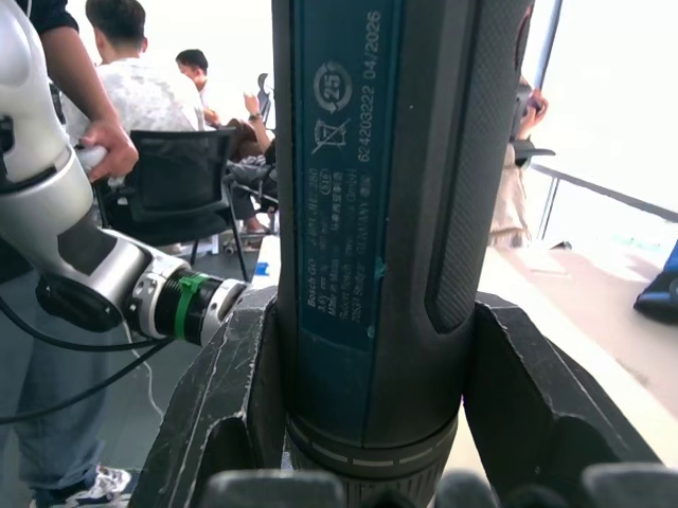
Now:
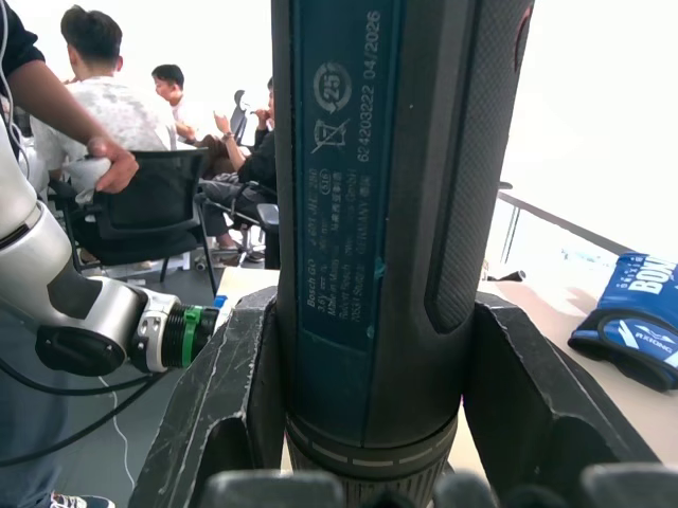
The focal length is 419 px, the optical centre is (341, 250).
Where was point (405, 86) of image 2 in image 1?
on the gripper
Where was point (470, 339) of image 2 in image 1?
on the gripper
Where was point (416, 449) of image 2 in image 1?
on the gripper
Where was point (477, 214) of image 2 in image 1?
on the gripper
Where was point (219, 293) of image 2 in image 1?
[260, 260]
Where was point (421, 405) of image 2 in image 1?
on the gripper
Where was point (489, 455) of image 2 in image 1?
on the gripper
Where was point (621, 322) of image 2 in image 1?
out of view
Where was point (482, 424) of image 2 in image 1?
on the gripper
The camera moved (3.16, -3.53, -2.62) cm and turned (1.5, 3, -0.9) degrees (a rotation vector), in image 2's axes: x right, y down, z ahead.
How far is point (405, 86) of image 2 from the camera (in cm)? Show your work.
Same point in image 1: it moves with the camera, so can't triangulate
Estimated depth ≈ 5.4 cm
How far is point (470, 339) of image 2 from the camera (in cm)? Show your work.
Same point in image 1: it moves with the camera, so can't triangulate
Estimated depth ≈ 7.6 cm
